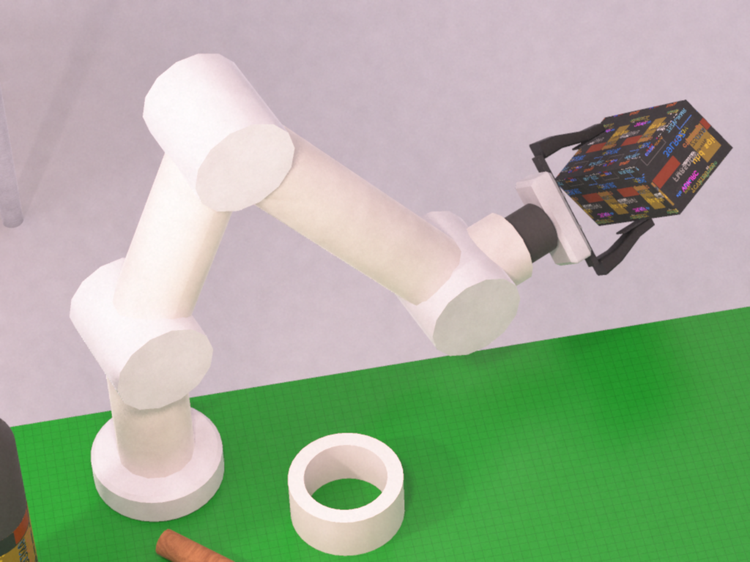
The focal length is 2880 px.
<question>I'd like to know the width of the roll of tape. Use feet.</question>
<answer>Probably around 0.3 ft.</answer>
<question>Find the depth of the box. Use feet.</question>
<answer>Estimated at 8.7 ft.</answer>
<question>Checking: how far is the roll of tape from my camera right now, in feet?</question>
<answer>Somewhere near 8.7 ft.</answer>
